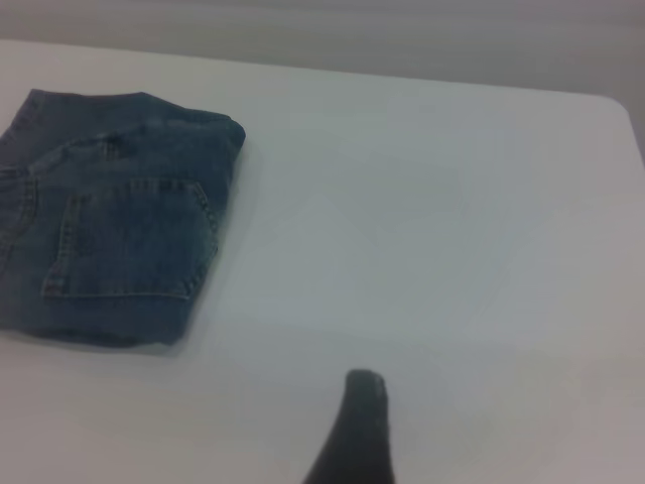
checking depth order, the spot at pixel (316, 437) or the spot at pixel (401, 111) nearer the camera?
the spot at pixel (316, 437)
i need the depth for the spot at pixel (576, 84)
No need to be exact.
approximately 78 centimeters
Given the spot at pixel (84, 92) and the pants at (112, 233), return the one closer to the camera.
the pants at (112, 233)
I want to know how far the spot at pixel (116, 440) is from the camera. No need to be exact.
approximately 44 centimeters
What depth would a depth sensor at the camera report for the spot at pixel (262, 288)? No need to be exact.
approximately 52 centimeters
